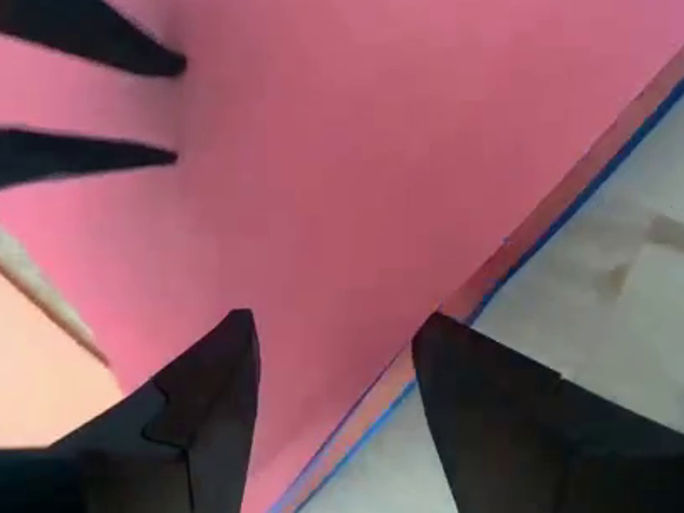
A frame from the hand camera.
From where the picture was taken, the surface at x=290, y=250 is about 16.2 centimetres away.
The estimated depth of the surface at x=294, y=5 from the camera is 14.9 centimetres.
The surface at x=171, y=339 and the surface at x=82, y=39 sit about 10.6 centimetres from each other.
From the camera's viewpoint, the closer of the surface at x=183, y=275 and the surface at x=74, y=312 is the surface at x=183, y=275.
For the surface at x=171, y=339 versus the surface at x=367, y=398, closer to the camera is the surface at x=367, y=398.
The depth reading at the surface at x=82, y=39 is 16.0 centimetres.
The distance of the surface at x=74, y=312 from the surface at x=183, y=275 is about 7.5 centimetres.
